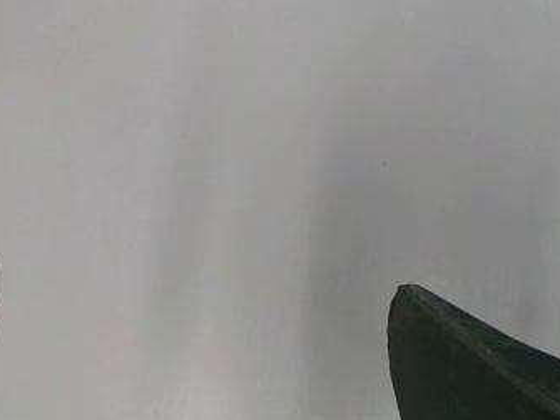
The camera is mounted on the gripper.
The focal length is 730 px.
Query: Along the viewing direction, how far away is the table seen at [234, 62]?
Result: ~31.7 centimeters
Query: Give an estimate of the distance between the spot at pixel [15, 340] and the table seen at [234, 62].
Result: ~16.8 centimeters
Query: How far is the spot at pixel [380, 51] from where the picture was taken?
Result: ~29.3 centimeters
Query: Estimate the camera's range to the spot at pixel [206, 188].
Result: ~31.2 centimeters
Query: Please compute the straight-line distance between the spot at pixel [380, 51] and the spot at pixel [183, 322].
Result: ~13.7 centimeters
